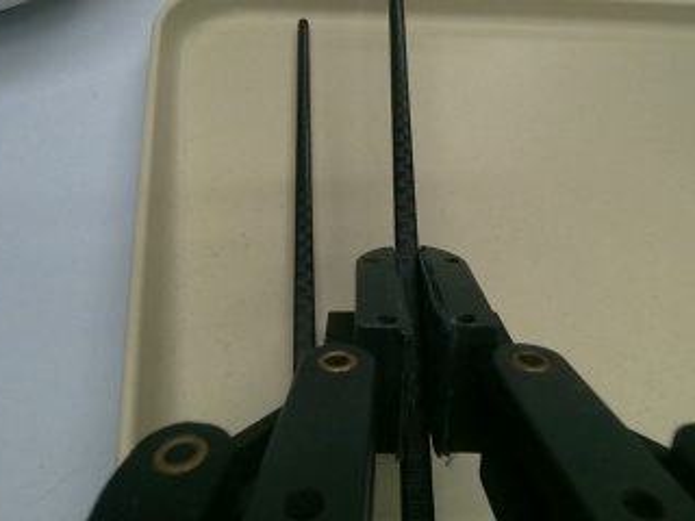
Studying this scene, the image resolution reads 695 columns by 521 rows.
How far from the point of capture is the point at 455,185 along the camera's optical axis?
155 mm

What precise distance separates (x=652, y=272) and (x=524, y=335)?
54 millimetres

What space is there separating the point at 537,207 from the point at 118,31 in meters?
0.171

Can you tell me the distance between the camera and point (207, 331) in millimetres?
115

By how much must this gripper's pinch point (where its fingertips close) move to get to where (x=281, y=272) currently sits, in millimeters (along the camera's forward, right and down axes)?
(14, -30, -4)

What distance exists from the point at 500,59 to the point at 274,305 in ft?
0.502

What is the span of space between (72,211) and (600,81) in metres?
0.211

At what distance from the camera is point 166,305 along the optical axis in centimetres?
11.6

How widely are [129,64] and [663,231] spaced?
19.8 centimetres

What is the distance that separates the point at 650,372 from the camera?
124 millimetres

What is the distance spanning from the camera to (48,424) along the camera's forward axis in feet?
0.333

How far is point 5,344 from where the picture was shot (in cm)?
11.0

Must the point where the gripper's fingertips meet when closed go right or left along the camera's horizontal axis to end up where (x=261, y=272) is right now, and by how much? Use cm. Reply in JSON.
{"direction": "left", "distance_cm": 3.5}

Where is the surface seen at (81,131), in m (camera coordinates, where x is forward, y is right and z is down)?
(0.152, -0.085, -0.041)

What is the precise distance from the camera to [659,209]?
161 millimetres

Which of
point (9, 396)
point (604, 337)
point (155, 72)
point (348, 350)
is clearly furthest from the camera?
point (155, 72)

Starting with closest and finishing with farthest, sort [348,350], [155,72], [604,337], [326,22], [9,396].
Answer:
[348,350] → [9,396] → [604,337] → [155,72] → [326,22]

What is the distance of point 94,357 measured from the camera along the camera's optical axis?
0.364 feet

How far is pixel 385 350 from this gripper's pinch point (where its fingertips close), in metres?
0.040

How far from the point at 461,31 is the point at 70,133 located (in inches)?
6.47

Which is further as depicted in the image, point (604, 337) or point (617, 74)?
point (617, 74)

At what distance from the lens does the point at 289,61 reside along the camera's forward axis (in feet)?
0.596

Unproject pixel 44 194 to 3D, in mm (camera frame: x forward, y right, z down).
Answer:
(136, -86, -19)

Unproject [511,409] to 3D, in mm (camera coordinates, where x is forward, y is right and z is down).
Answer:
(62, 22, 20)

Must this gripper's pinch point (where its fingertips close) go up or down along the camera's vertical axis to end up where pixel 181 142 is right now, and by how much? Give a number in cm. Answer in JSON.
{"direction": "up", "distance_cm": 4.5}

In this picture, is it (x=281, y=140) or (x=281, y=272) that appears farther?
(x=281, y=140)

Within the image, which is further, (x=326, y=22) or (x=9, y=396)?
(x=326, y=22)
